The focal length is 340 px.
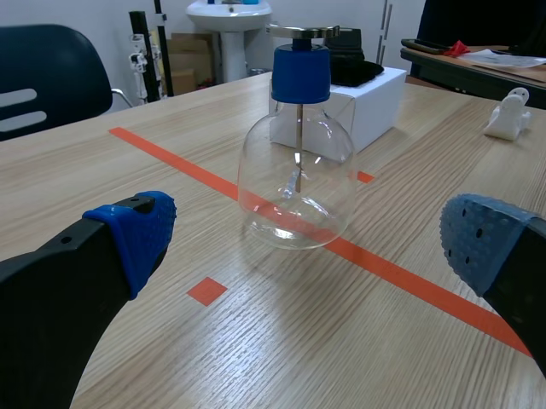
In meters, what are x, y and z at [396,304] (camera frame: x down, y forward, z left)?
(0.063, 0.225, -0.081)

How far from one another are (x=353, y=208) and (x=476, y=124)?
1.249 ft

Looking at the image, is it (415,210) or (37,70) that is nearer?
(415,210)

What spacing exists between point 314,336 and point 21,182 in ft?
1.097

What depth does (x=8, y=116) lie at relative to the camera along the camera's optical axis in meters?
0.799

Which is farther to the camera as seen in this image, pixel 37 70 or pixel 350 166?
pixel 37 70

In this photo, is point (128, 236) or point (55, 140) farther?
point (55, 140)

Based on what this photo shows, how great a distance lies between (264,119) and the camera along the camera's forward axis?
0.815ft

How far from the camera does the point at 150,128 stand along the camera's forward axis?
0.471 meters

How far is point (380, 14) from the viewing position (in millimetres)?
2311

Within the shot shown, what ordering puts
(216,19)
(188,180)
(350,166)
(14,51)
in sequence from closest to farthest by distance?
(350,166), (188,180), (14,51), (216,19)

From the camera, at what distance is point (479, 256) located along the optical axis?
91 millimetres

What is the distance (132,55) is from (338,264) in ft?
5.839

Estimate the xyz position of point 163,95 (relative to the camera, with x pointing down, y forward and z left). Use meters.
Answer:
(-0.702, 2.023, 0.682)

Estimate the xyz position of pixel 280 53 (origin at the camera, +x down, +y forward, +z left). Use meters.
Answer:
(-0.106, 0.225, -0.003)

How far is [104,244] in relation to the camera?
82mm

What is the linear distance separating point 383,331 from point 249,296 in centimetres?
8.9

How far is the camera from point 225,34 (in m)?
2.316

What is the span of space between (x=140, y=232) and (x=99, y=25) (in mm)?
2029

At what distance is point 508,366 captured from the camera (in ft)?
0.623

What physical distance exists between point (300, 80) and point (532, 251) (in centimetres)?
18.1

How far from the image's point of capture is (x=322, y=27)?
217 millimetres

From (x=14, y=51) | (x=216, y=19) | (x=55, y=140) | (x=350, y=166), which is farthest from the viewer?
(x=216, y=19)
